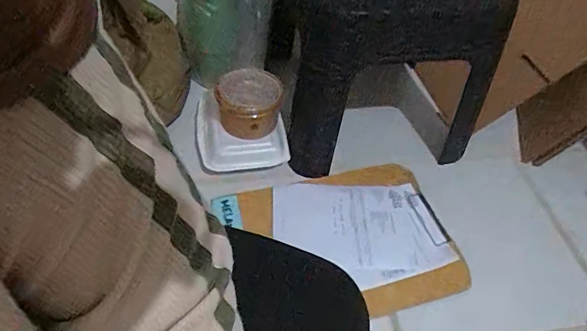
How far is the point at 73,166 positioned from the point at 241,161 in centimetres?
51.2

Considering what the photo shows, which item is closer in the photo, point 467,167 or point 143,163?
point 143,163

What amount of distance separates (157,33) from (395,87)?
450mm

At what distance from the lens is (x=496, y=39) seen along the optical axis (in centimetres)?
52.3

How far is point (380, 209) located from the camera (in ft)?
2.159

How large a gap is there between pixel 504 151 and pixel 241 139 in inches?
18.34

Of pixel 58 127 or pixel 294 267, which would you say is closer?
pixel 58 127

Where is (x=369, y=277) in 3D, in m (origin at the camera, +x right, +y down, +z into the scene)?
(0.110, 0.161, 0.624)

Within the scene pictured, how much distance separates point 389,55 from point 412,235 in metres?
0.262

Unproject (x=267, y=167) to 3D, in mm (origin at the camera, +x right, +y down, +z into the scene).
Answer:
(-41, 4, 682)

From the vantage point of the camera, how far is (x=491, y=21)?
0.463 metres

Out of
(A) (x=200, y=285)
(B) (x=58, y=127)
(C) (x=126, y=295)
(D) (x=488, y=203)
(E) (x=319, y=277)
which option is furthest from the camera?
(D) (x=488, y=203)

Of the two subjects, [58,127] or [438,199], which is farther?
[438,199]

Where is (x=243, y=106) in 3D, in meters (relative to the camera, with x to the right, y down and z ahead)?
(-0.075, -0.087, 0.641)

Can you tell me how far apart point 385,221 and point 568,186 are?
0.349 metres

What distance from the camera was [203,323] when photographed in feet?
0.786

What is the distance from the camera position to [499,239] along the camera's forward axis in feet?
2.897

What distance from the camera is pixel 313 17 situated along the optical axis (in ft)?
2.199

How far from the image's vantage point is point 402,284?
1.937 feet

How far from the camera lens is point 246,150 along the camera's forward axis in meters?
0.668

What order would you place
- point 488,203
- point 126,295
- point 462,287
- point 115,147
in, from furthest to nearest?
point 488,203 > point 462,287 > point 126,295 > point 115,147

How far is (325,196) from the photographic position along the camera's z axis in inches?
26.61

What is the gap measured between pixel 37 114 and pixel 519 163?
792 mm
